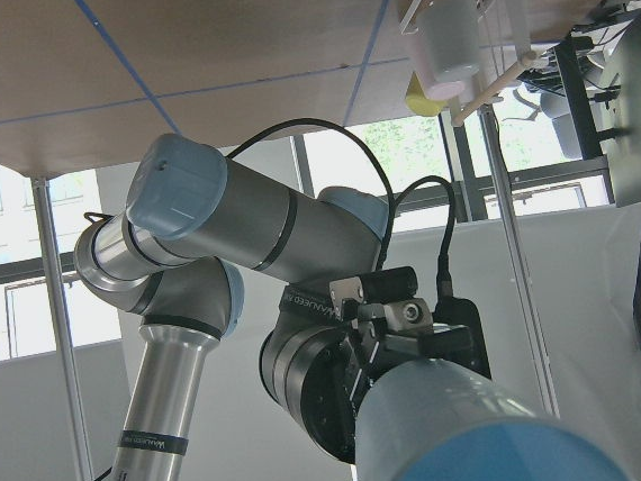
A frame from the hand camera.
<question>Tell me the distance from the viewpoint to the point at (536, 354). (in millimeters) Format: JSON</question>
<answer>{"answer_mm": 1334}</answer>
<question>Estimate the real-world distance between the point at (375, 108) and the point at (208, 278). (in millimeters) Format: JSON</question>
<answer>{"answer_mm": 786}</answer>
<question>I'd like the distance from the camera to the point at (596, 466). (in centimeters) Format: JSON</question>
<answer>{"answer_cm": 14.9}</answer>
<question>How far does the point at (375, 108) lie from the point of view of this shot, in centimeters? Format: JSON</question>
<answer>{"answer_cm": 125.5}</answer>
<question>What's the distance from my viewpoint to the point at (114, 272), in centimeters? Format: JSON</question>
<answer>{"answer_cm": 52.6}</answer>
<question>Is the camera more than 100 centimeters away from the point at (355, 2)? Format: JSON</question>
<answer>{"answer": false}</answer>
